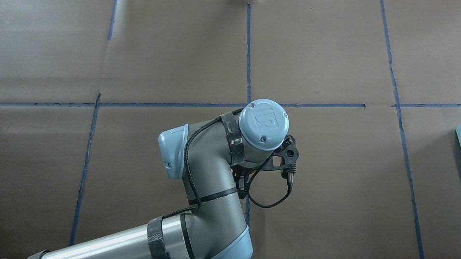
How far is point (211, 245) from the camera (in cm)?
47.9
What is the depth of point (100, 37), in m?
0.97
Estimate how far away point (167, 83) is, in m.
0.93
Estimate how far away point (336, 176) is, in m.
0.83
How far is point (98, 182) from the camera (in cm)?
82.1
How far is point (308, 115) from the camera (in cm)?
89.1
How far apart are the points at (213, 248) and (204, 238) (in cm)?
1.9
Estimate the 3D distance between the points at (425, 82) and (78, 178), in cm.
94.0
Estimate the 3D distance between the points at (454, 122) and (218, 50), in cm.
66.4
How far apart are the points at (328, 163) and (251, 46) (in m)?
0.40
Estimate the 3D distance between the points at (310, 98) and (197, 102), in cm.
30.2
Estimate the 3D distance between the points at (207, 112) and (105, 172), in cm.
29.1
